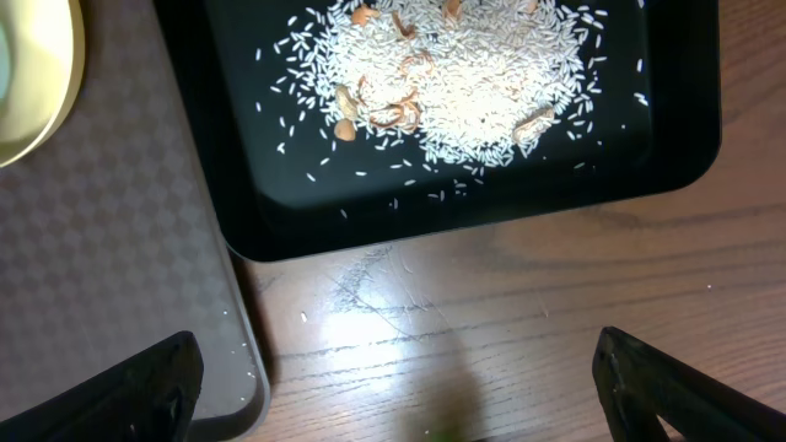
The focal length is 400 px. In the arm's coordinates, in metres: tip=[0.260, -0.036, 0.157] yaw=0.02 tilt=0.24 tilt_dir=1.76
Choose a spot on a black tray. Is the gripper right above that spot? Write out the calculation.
Black tray: pixel (283, 221)
Going straight down, the gripper lands at: (400, 232)
Error right in the image ≈ -0.078 m
Error up in the image ≈ 0.001 m
Image right, in the arm's axes = (cos(yaw), sin(yaw)) = (cos(0.02), sin(0.02)) = (1.000, 0.020)
Image up, in the arm's axes = (-sin(yaw), cos(yaw)) = (-0.020, 1.000)
Move = error right * image right + error up * image up = -0.078 * (1.000, 0.020) + 0.001 * (-0.020, 1.000) = (-0.078, -0.001) m
Target = tip + move = (0.260, -0.036) + (-0.078, -0.001) = (0.182, -0.037) m
Distance to move = sqrt((-0.078)^2 + (-0.001)^2) = 0.078 m
Lined up (within 0.02 m)? 0.078 >= 0.02, so no
